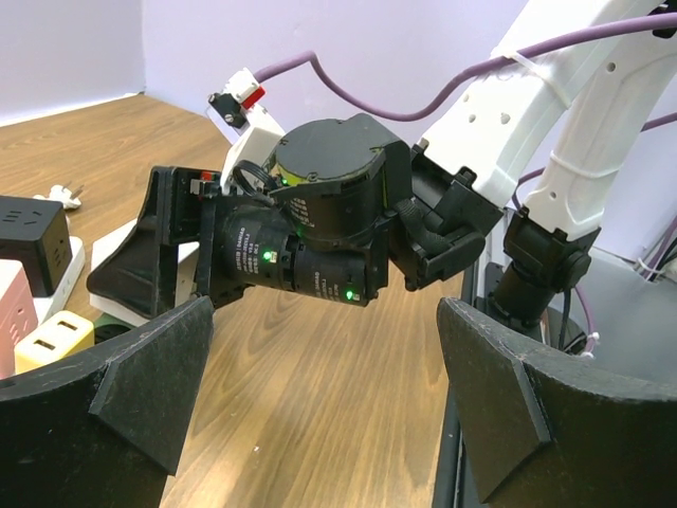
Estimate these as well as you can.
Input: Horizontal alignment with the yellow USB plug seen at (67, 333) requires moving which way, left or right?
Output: The yellow USB plug seen at (67, 333)? left.
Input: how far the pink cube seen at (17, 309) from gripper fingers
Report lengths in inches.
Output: About 10.1 in from the pink cube seen at (17, 309).
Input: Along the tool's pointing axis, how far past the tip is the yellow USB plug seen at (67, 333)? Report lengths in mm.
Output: About 45 mm along the axis.
